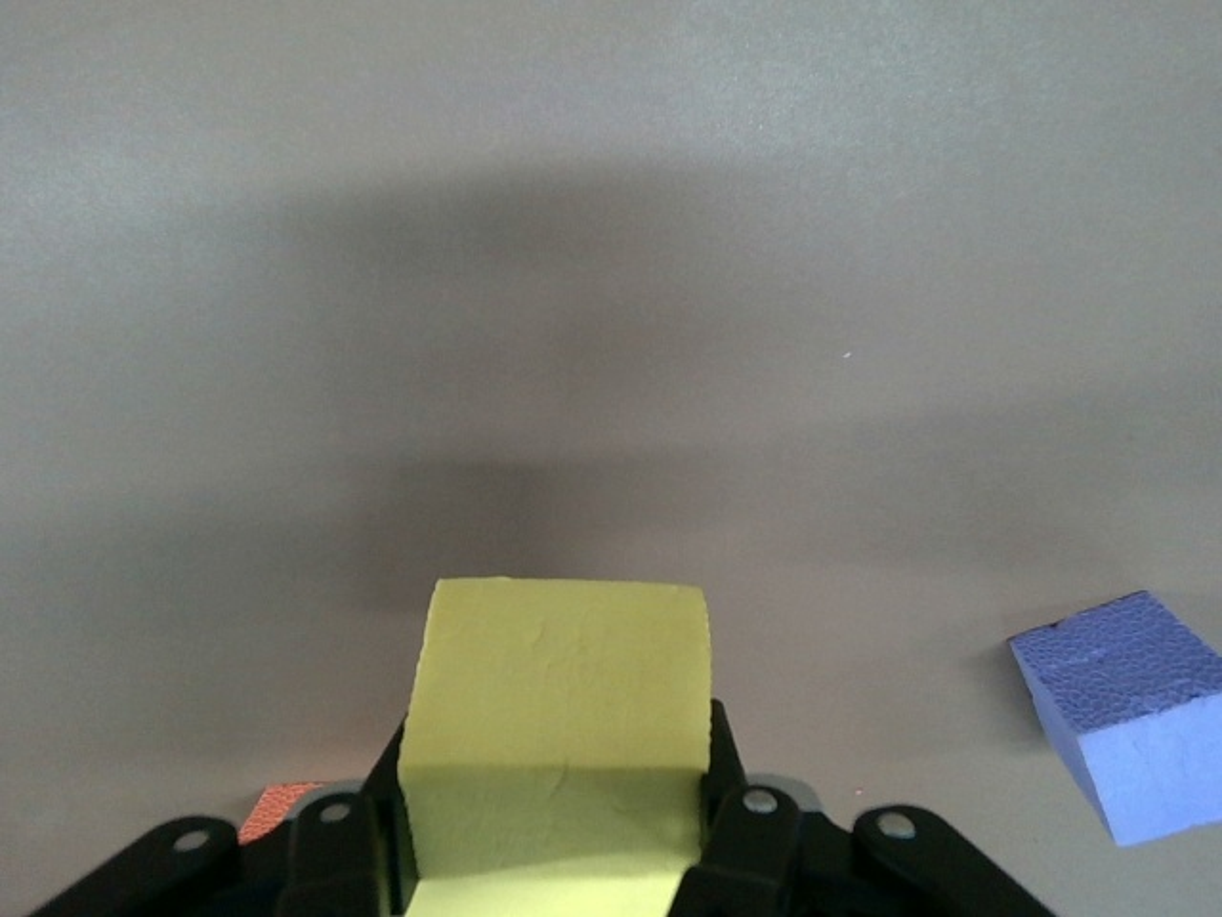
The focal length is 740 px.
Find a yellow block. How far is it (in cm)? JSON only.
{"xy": [554, 755], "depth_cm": 11.8}
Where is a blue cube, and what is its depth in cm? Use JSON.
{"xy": [1127, 686], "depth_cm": 26.9}
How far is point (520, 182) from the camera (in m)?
0.26
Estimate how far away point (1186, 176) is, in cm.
24.4
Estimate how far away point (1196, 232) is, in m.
0.25
